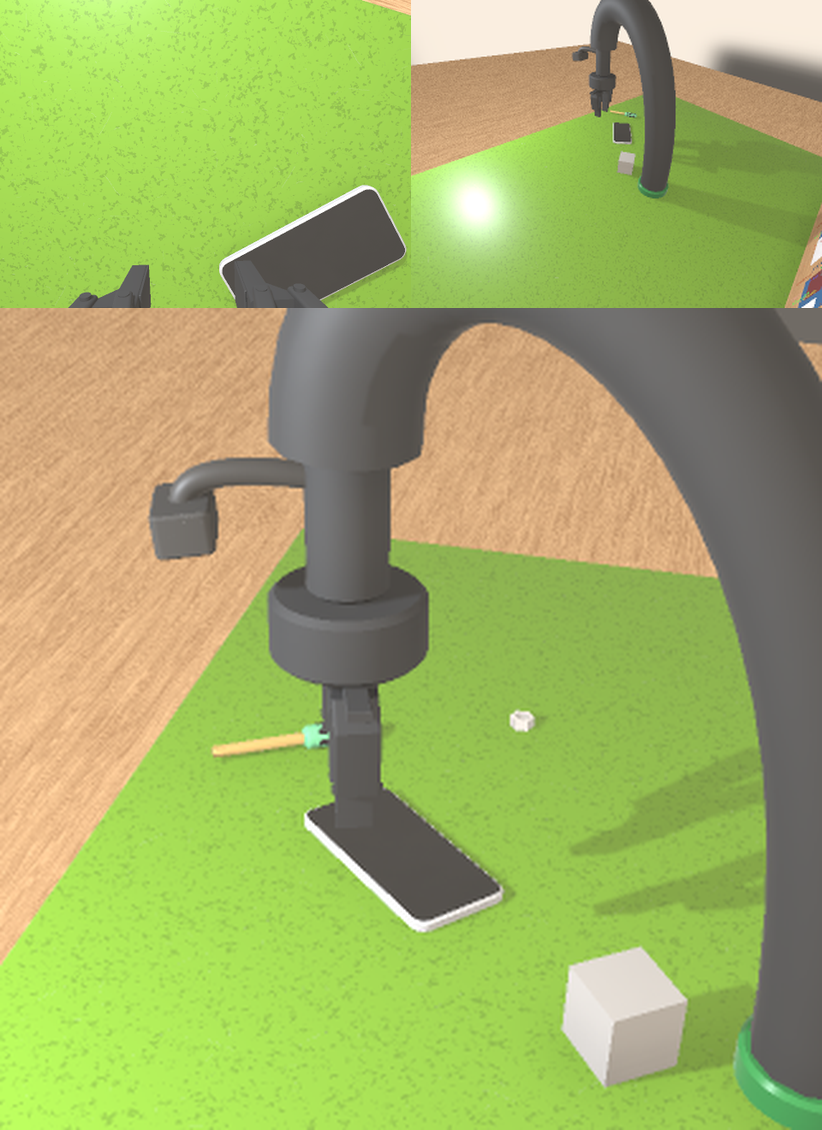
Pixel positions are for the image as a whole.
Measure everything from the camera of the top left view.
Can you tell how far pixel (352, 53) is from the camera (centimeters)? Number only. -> 27
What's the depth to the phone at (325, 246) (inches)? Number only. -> 11
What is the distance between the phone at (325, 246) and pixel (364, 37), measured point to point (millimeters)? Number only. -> 170
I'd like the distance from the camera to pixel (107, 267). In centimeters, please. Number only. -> 29
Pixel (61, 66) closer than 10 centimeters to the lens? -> no
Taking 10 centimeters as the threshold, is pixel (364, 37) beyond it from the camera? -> yes
